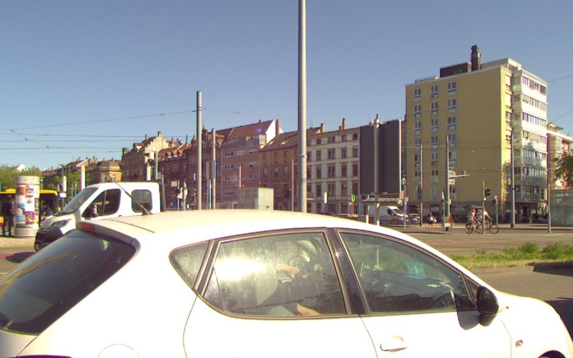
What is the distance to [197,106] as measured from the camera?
993 inches

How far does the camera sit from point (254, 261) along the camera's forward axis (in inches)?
124

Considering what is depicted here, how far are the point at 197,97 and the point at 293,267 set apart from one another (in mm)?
22716

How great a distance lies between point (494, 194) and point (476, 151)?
6900mm

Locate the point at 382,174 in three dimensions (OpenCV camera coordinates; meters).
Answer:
(2.17, -0.10, 11.85)

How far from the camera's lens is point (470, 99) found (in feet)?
270

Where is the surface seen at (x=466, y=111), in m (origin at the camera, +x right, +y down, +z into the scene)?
(27.95, -10.13, 82.57)

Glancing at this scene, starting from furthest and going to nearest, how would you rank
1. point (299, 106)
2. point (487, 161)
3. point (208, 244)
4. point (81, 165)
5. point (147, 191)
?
point (487, 161) > point (81, 165) > point (147, 191) > point (299, 106) > point (208, 244)

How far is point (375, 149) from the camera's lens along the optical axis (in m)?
12.0

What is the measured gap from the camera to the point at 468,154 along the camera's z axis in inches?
3223

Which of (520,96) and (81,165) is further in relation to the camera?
(520,96)

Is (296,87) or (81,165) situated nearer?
(296,87)

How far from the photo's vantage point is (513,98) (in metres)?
82.5

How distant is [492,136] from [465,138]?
4.10 m

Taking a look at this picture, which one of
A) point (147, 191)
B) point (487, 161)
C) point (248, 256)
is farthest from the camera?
point (487, 161)

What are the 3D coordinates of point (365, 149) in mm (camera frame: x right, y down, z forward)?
(1841, -670, 12228)

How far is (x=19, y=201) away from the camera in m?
22.3

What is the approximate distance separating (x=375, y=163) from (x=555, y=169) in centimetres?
7744

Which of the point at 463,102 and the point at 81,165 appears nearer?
the point at 81,165

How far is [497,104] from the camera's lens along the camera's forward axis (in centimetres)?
7949

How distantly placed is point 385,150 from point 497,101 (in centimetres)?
7457

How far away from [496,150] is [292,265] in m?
81.9

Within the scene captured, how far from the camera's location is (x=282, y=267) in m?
3.53
